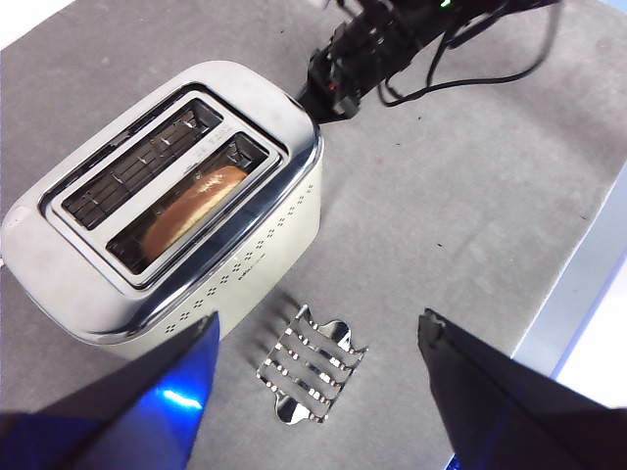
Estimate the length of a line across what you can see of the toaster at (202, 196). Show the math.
Actual span ≈ 24.8 cm
Endpoints: (55, 322), (304, 111)
Span in pixels = sqrt((304 - 55)^2 + (322 - 111)^2) = 326 px
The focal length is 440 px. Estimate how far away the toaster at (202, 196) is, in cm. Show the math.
Distance from the camera = focal length * actual span / span in pixels = 440 * 24.8 / 326 = 33.5 cm
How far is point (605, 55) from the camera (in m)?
0.65
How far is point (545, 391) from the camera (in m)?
0.08
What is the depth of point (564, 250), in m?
0.53
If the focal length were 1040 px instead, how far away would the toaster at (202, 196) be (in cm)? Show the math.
Distance from the camera = focal length * actual span / span in pixels = 1040 * 24.8 / 326 = 79.1 cm
